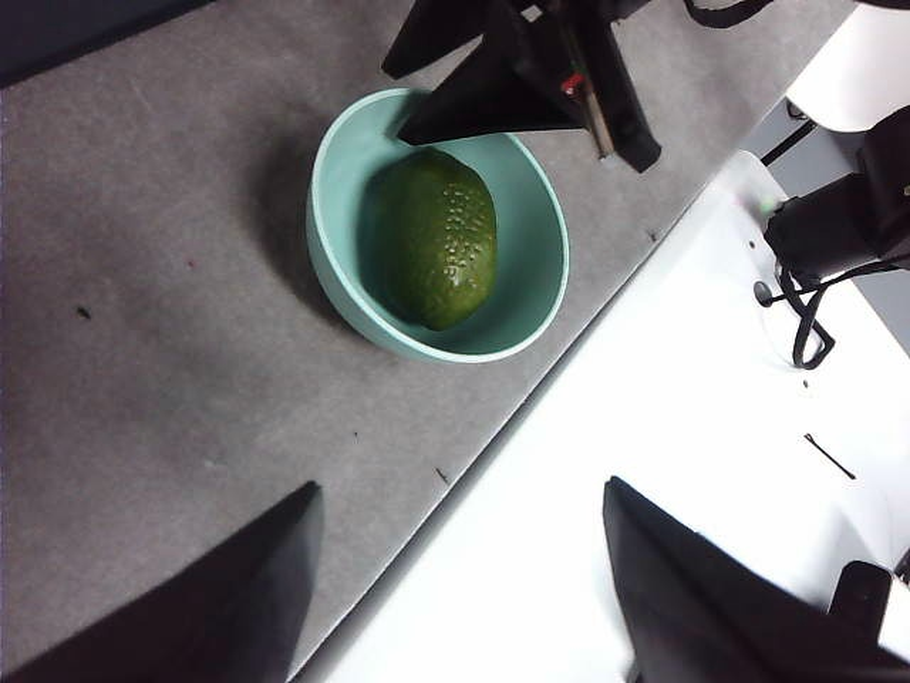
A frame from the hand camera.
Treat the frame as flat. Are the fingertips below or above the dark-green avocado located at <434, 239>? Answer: In the frame, the fingertips are below the dark-green avocado located at <434, 239>.
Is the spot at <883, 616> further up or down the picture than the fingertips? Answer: The spot at <883, 616> is further down in the picture.
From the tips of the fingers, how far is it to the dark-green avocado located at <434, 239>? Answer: It measures 16 cm.
